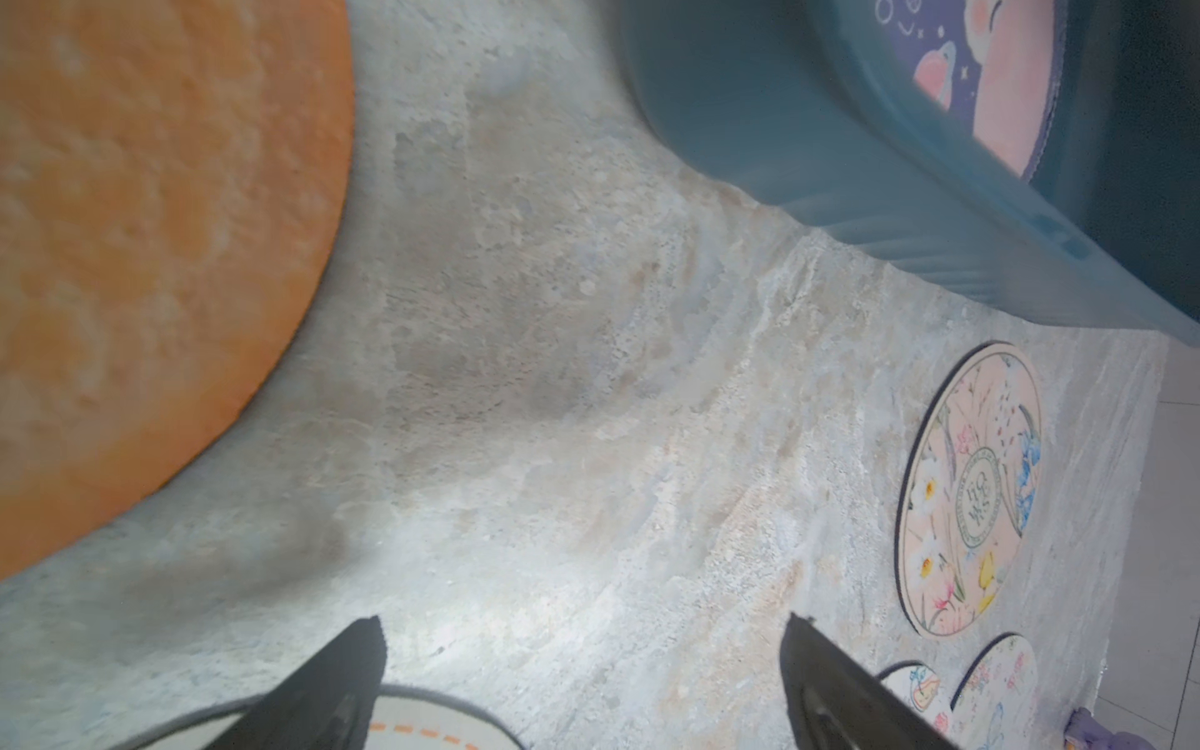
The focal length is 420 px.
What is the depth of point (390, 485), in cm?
11.1
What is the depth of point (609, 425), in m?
0.138
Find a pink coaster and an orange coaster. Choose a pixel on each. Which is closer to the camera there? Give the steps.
Pink coaster: pixel (977, 454), depth: about 25.7 cm
Orange coaster: pixel (177, 110), depth: about 8.1 cm
Compare the depths: 8.1 < 25.7
Answer: orange coaster
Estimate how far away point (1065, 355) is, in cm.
30.1
